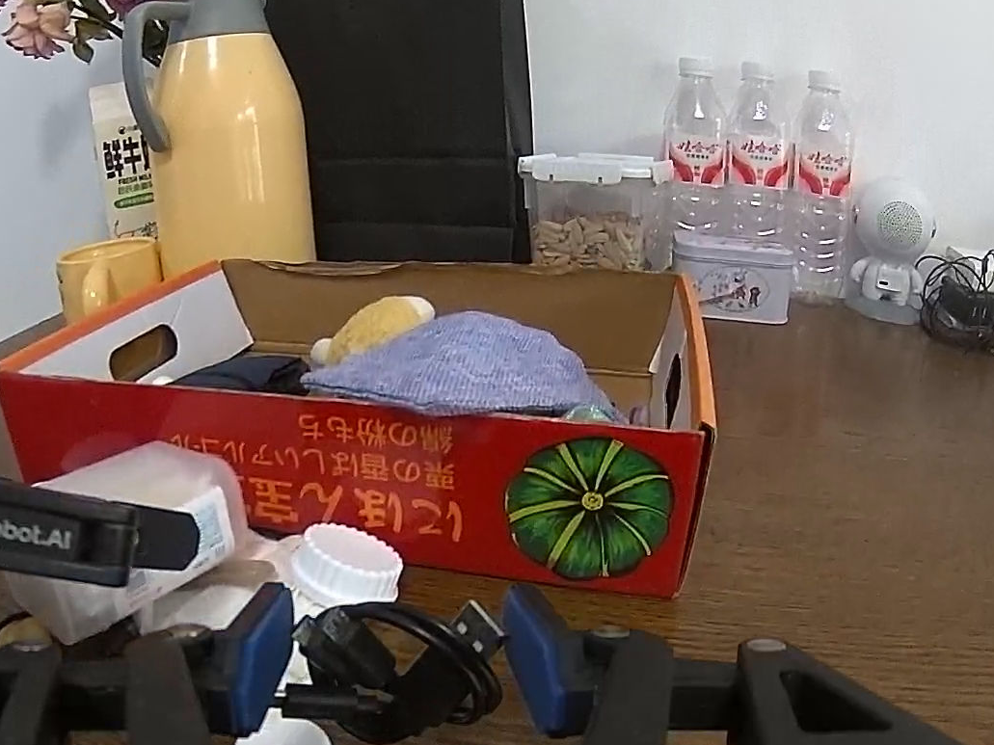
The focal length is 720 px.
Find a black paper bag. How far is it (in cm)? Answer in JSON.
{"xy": [406, 53], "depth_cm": 58.1}
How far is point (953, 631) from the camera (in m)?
0.208
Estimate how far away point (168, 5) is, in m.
0.478
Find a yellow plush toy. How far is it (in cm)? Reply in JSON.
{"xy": [385, 319], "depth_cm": 34.6}
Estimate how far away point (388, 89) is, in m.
0.603
